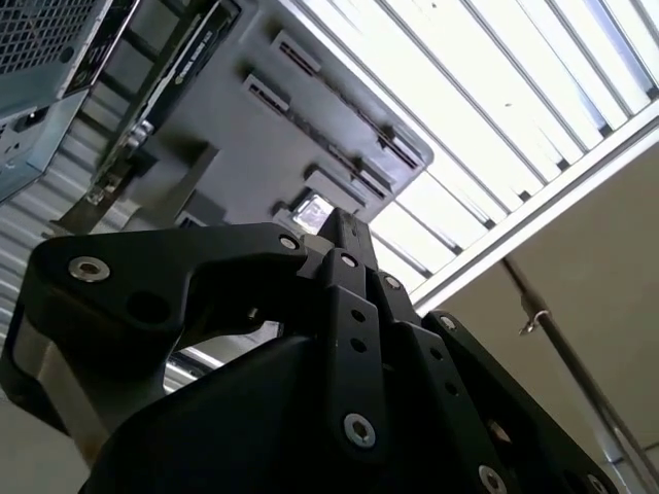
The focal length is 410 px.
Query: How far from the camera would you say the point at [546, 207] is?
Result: about 37.9 cm
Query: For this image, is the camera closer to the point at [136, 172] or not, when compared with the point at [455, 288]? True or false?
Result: true
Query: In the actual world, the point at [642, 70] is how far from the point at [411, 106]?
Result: about 17.9 cm
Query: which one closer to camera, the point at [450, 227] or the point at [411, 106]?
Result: the point at [411, 106]
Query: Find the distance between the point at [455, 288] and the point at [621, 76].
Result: about 23.1 cm
